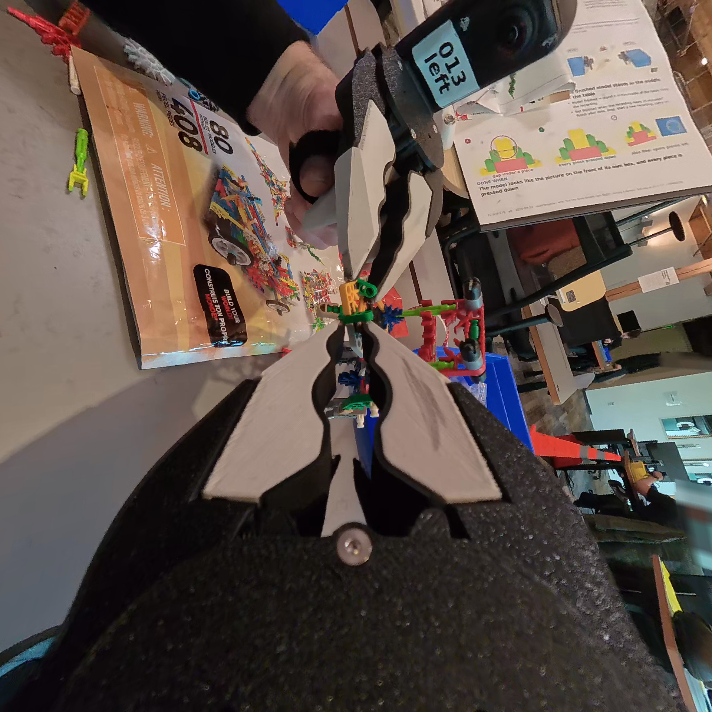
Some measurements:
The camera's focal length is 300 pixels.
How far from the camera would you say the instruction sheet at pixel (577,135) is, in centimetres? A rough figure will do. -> Roughly 33 cm.
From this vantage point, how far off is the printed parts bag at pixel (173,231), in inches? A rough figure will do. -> Depth: 9 in.
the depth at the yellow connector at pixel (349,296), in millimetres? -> Depth: 144 mm.
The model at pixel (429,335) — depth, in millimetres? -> 166 mm.
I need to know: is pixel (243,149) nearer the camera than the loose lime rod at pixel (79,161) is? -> no
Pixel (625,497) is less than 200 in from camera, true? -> yes
